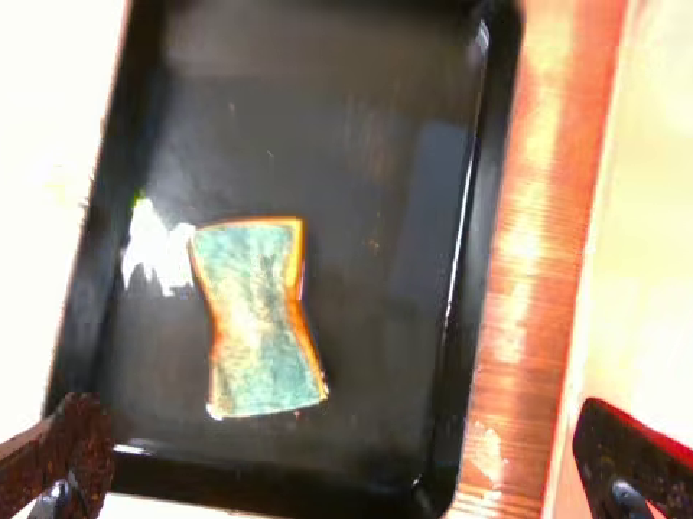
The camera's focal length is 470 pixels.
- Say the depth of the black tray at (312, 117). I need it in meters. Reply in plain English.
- Seen from the camera, the black tray at (312, 117) lies at a depth of 0.258 m.
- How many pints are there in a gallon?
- There are eight pints in a gallon.
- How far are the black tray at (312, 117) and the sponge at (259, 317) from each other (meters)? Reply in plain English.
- The direct distance between the black tray at (312, 117) and the sponge at (259, 317) works out to 0.113 m.
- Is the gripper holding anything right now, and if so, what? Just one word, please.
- Nothing
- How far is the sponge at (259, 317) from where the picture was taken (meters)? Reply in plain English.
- The z-distance from the camera to the sponge at (259, 317) is 0.244 m.
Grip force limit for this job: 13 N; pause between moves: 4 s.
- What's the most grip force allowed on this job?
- The grip force limit is 13 N.
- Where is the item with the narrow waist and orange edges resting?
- It is lying in the black tray.
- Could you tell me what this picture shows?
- A bright, blurry view from above shows a blue-green, orange-edged sponge-like piece in a shiny black tray, with gripper tips at the bottom corners.
